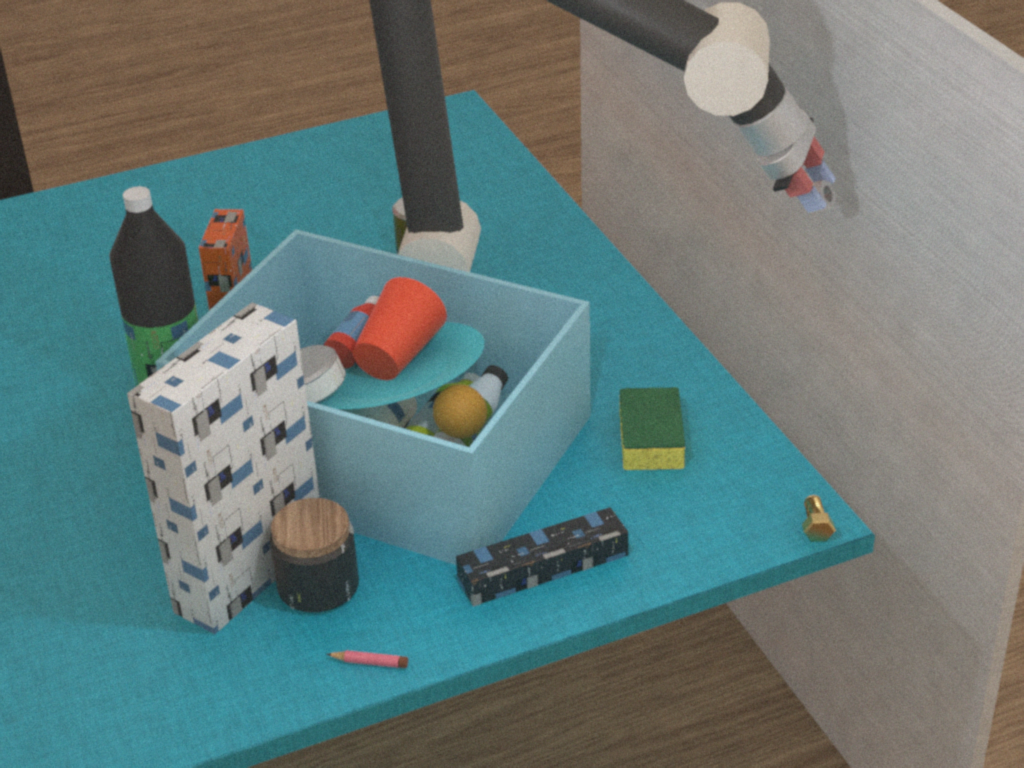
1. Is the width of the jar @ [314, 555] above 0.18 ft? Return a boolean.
True
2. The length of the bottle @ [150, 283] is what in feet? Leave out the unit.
0.6
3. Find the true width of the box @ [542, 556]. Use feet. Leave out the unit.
0.2
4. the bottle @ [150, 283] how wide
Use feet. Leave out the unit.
0.3
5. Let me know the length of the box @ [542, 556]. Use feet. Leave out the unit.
0.6
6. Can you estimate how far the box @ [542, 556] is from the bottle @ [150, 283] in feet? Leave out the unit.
1.8
